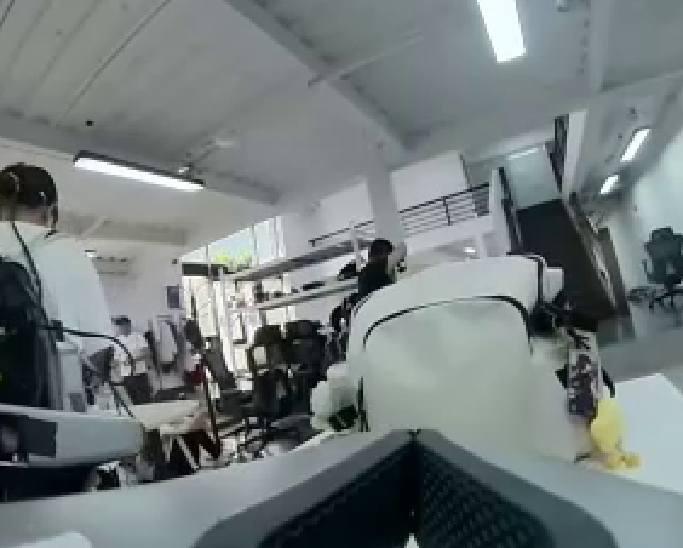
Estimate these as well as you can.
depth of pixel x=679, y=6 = 161.1cm
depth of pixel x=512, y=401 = 37.7cm
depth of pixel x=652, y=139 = 347.9cm
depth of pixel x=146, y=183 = 365.9cm
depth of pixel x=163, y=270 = 521.1cm
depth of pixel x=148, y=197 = 397.9cm
